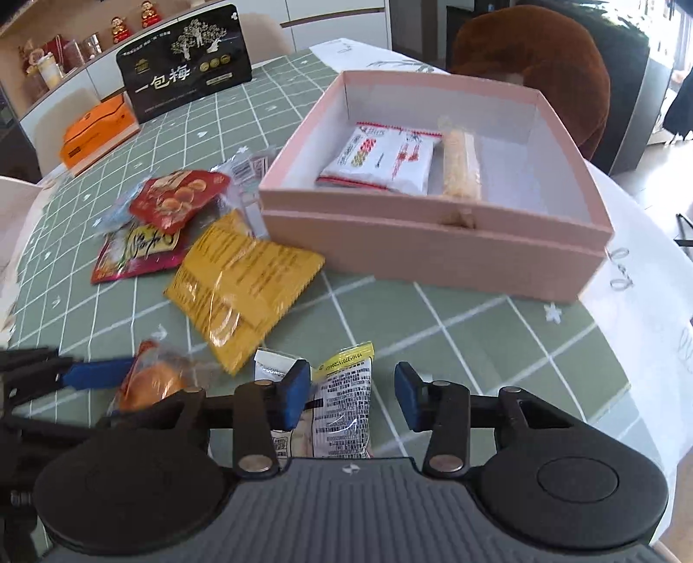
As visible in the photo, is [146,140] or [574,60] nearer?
[146,140]

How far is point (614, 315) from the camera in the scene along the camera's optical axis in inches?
6.69

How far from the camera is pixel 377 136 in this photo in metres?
0.267

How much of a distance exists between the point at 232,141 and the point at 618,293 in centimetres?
41.4

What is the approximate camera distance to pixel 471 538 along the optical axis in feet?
0.120

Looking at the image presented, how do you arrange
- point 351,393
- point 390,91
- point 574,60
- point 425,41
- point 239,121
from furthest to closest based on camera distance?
point 425,41
point 574,60
point 239,121
point 390,91
point 351,393

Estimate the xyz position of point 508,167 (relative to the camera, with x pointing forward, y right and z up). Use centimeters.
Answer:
(25.8, 14.6, 11.6)

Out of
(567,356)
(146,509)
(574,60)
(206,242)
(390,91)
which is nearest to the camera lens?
(146,509)

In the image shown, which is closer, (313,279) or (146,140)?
(313,279)

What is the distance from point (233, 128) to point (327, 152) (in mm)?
191

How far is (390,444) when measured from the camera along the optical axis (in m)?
0.151

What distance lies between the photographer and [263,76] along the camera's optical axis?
0.462 metres

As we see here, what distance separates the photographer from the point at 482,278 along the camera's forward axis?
181mm

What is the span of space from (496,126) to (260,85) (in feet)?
1.249

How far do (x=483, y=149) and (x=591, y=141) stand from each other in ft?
2.246

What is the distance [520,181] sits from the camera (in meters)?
0.246

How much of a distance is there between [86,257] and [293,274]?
0.858 ft

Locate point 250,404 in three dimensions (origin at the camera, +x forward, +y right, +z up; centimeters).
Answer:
(8.1, -2.7, -3.0)

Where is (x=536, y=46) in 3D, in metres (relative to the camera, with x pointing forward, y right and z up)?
(0.553, 0.489, 0.649)

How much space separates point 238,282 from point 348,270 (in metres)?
0.069

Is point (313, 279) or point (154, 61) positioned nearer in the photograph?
point (313, 279)

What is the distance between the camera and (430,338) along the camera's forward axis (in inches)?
7.08

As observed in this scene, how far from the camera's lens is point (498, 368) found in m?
0.165
